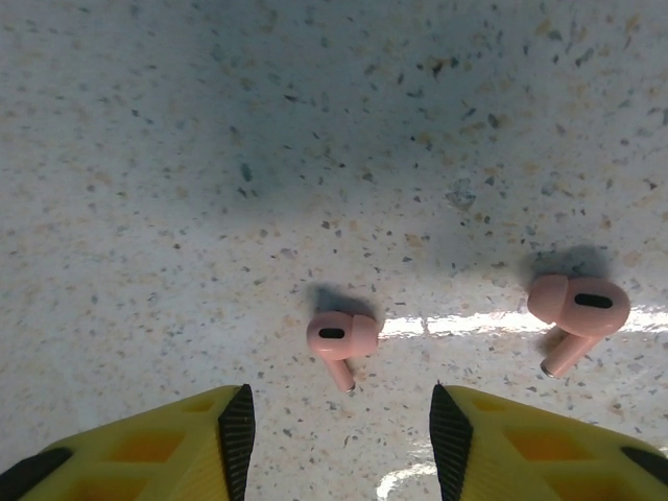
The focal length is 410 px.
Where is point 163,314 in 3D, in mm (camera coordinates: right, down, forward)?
(-68, 24, 160)

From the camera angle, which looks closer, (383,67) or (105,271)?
(383,67)

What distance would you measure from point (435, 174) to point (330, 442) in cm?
11.1

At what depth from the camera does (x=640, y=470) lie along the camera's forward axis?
0.056 metres

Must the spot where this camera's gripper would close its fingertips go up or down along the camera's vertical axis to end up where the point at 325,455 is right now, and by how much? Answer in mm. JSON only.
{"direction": "down", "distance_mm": 46}

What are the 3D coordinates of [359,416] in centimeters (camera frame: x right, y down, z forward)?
(0.9, 6.0, 15.0)

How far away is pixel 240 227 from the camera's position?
0.134 meters

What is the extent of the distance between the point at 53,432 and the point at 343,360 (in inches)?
7.32

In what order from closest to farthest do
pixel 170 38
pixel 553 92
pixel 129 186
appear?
pixel 553 92 < pixel 170 38 < pixel 129 186

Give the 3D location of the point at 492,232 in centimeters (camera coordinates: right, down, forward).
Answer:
(4.3, -0.6, 11.1)

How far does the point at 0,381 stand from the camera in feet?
0.706

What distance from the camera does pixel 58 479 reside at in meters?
0.055

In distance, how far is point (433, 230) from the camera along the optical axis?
11.5 cm

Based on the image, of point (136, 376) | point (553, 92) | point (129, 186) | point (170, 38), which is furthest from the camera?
point (136, 376)

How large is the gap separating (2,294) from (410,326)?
0.186m

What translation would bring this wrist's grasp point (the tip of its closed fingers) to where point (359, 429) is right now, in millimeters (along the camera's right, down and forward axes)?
(8, 31, 59)

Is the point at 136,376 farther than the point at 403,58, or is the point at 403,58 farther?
the point at 136,376

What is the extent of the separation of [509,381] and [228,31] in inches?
5.18

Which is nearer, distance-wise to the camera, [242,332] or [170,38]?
[170,38]

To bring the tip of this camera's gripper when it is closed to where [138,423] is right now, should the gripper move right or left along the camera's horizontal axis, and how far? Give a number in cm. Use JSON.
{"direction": "left", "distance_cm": 3.6}

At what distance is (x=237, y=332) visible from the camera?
15.2 cm

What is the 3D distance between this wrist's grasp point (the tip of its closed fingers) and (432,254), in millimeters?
50

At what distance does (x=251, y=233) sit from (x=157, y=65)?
0.188 ft

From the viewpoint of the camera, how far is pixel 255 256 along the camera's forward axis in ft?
0.448

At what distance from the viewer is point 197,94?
0.121 metres

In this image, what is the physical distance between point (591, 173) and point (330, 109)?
0.068 m

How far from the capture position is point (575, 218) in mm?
103
